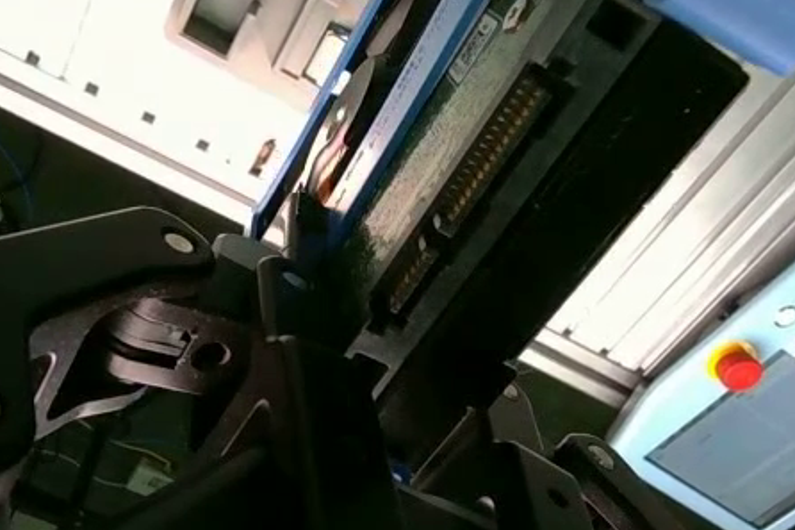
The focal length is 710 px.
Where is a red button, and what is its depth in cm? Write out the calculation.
Location: (738, 370)
Endpoints: (723, 385), (753, 355)
Size in pixels = √((753 − 723)² + (385 − 355)²) = 42 px
Real size ≈ 3.0 cm
Distance = focal length × real size / size in pixels = 710 × 3.0 / 42 = 50.7 cm
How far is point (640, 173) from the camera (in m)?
0.103
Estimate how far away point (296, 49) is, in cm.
43.2
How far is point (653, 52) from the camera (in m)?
0.094
